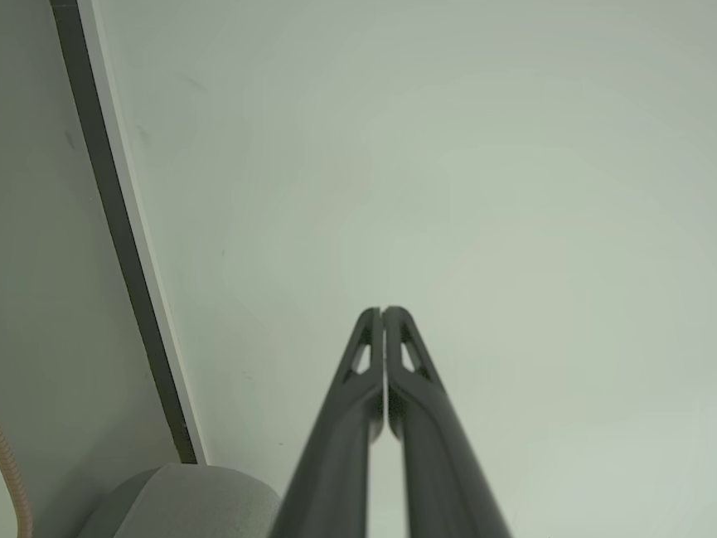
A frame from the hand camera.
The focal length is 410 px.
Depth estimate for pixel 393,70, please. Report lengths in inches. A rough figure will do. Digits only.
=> 23
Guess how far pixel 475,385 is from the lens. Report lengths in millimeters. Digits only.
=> 805
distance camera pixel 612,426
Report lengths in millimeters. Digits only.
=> 820
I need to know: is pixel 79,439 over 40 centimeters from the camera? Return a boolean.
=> True
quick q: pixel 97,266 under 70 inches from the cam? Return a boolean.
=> True
